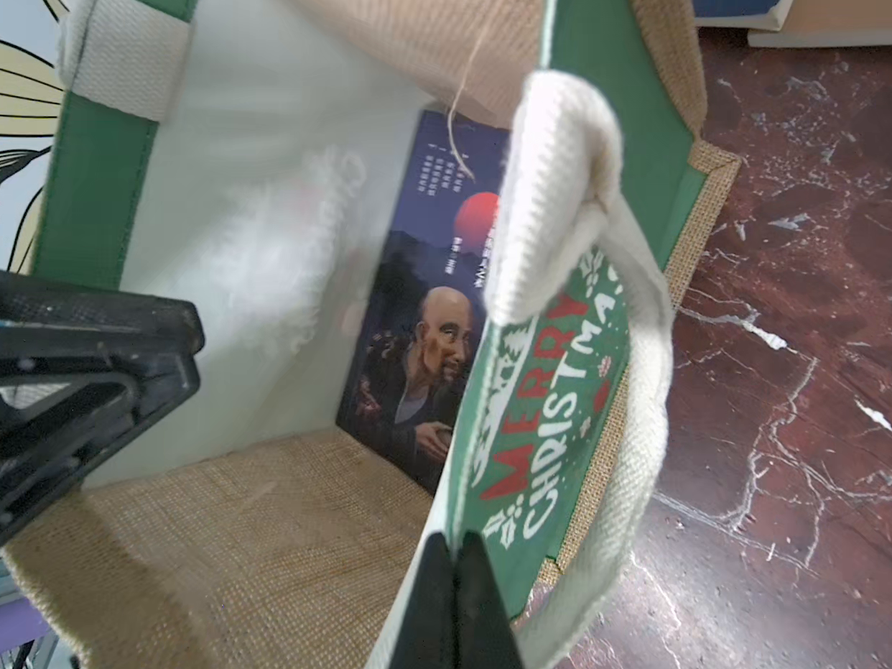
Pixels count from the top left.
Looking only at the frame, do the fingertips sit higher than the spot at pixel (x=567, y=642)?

Yes.

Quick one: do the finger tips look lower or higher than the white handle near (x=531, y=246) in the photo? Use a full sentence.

In the photo, the finger tips appear lower than the white handle near (x=531, y=246).

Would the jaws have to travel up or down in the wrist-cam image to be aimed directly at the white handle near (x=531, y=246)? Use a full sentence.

Pointing the TCP at the white handle near (x=531, y=246) means moving it in the image up.

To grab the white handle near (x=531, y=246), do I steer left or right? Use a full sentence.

Aligning the TCP with the white handle near (x=531, y=246) requires a shift to the right.

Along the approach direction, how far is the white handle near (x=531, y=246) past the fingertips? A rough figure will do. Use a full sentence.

The fingertips would come level with the white handle near (x=531, y=246) after a forward move of 1cm.

